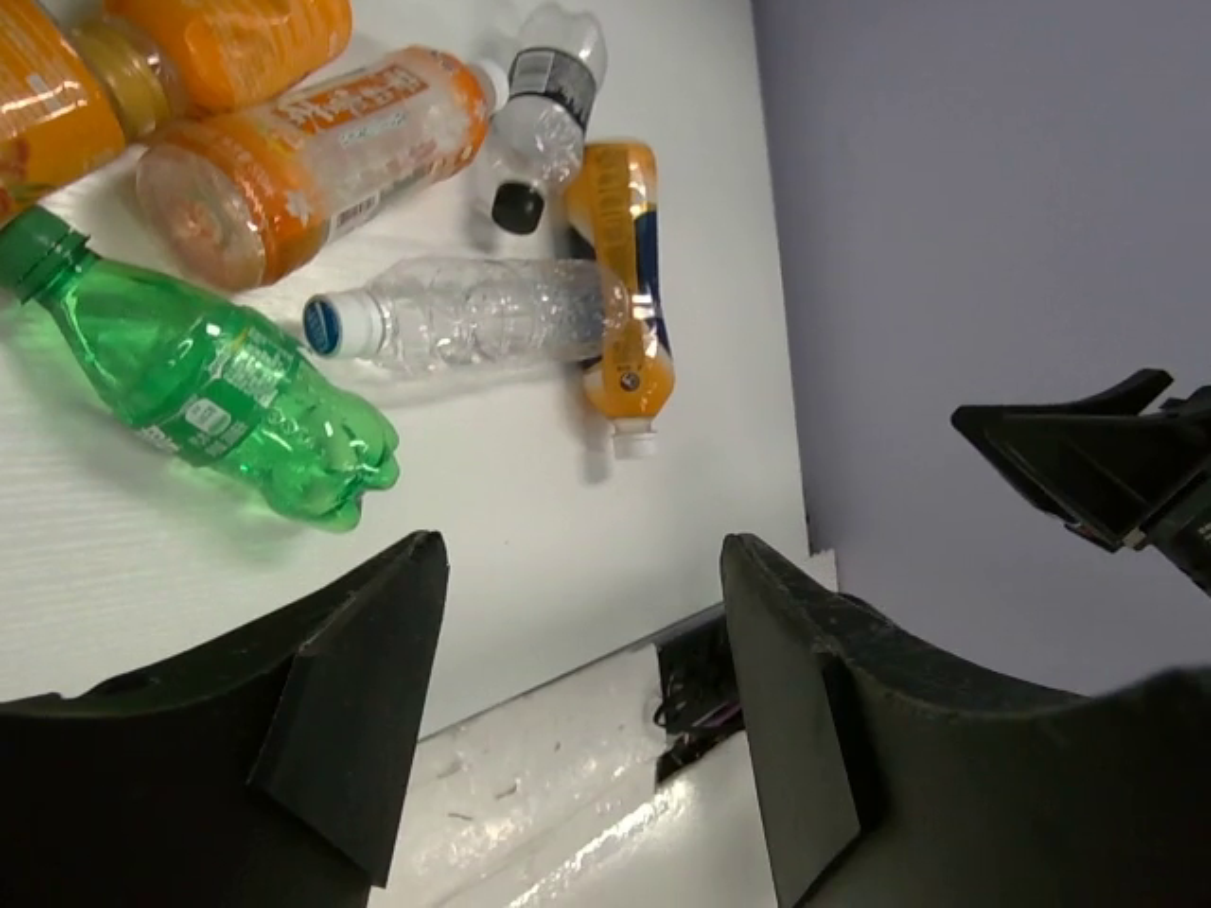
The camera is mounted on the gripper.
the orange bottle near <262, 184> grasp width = 0.062 m
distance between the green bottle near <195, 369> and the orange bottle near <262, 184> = 0.075 m
